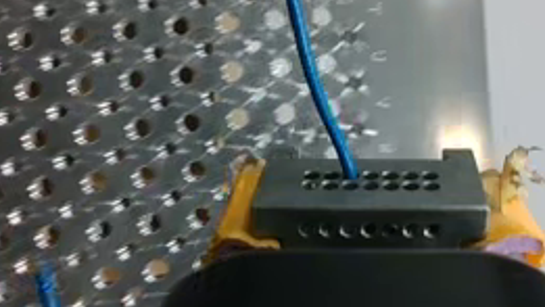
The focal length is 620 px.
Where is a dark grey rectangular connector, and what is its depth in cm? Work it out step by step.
Pixel: (414, 201)
Edges: (255, 199), (483, 199)
Size in pixels = 483 - 255 = 228 px
Actual size ≈ 4.1 cm
Distance from the camera = focal length * actual size / size in pixels = 620 * 4.1 / 228 = 11.1 cm
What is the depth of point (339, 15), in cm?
26.9
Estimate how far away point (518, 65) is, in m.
0.289
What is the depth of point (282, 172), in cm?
12.2
